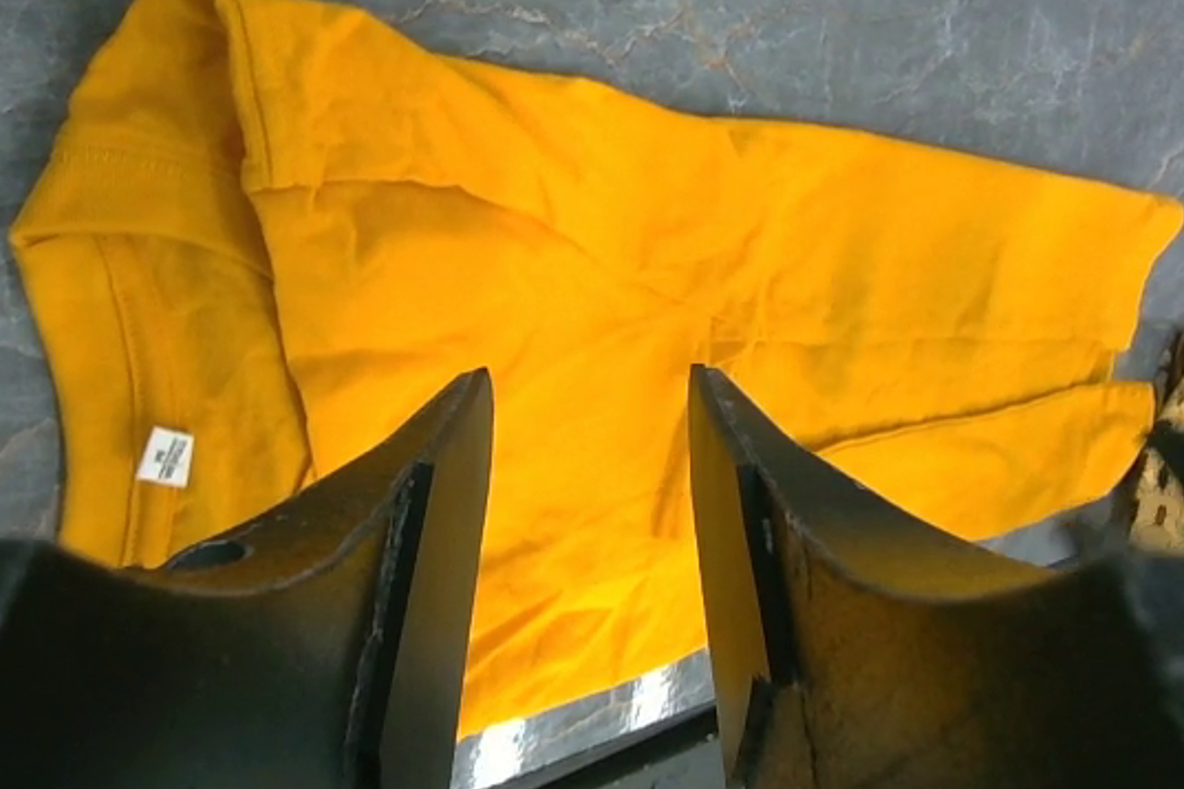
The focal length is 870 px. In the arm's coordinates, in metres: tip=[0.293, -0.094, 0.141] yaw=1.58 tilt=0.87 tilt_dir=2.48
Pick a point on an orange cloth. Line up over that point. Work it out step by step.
Orange cloth: at (298, 219)
Where the gripper would land: (352, 271)
Gap right in the picture ≈ -0.015 m
Gap up in the picture ≈ 0.017 m
Picture right, in the arm's axes = (cos(yaw), sin(yaw)) = (cos(1.58), sin(1.58)) = (-0.009, 1.000)
Picture up, in the arm's axes = (-sin(yaw), cos(yaw)) = (-1.000, -0.009)
Move = gap right · picture right + gap up · picture up = -0.015 · (-0.009, 1.000) + 0.017 · (-1.000, -0.009) = (-0.017, -0.015) m
Goal = tip + move = (0.293, -0.094) + (-0.017, -0.015) = (0.276, -0.109) m
Length of the move = √((-0.017)² + (-0.015)²) = 0.023 m
Lined up already (within 0.02 m)? 0.023 ≥ 0.02, so no
